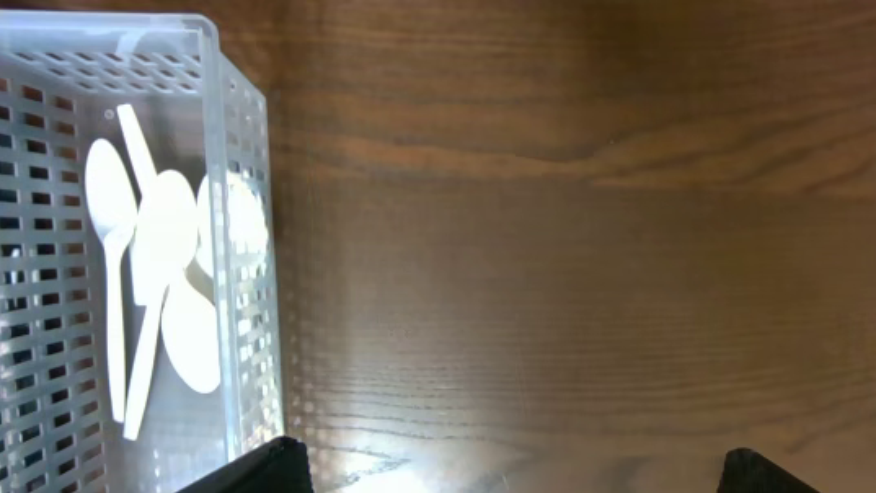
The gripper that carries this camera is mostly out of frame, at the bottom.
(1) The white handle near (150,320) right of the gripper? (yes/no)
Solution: no
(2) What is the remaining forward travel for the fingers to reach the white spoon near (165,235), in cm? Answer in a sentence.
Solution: The forward offset of the white spoon near (165,235) from the gripper's fingertips along the approach axis is 21.9 cm.
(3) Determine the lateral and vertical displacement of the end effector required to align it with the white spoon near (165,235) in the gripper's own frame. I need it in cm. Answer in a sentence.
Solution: The sideways and vertical offset from the gripper's axis to the white spoon near (165,235) is 20.3 cm to the left and 2.7 cm down.
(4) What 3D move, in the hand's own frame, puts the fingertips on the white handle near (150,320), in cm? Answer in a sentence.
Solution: In the gripper frame, the offset from the fingertips to the white handle near (150,320) is 21.7 cm to the left, 7.5 cm down and 20.6 cm forward.
